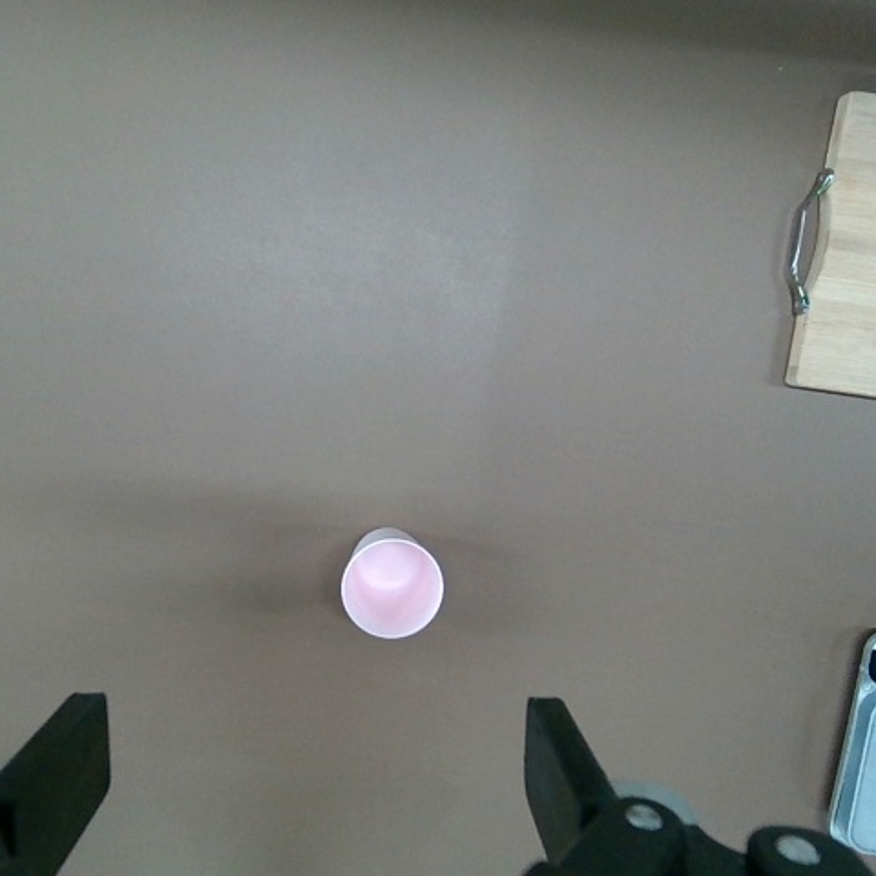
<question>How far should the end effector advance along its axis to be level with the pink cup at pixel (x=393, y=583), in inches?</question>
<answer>17.2</answer>
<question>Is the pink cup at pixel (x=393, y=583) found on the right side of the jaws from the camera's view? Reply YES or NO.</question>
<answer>YES</answer>
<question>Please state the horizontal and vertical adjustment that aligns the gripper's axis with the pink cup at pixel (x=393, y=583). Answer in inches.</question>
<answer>right 1.3, then down 3.7</answer>
